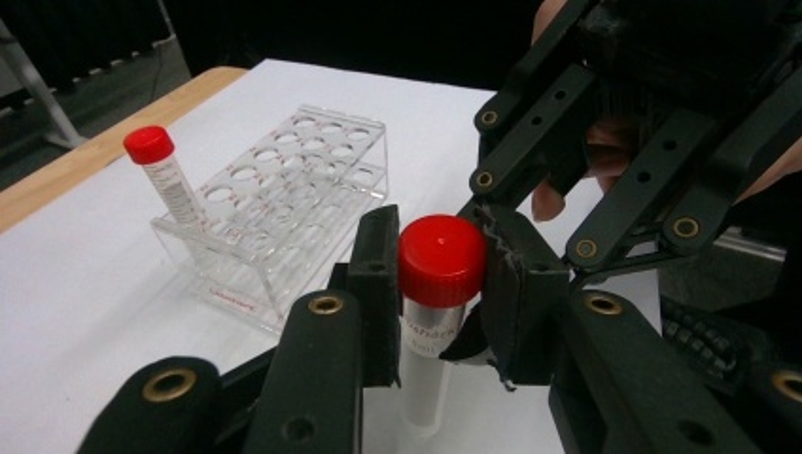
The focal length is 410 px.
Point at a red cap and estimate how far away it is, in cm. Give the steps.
Pixel: (441, 241)
Edges: (442, 216), (442, 307)
Apparent size = 307 - 216 = 91 px
Actual size ≈ 1.9 cm
Distance from the camera = focal length · actual size / apparent size = 410 · 1.9 / 91 = 8.6 cm
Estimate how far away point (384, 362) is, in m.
0.08
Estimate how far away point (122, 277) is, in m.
0.30
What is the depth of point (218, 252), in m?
0.23
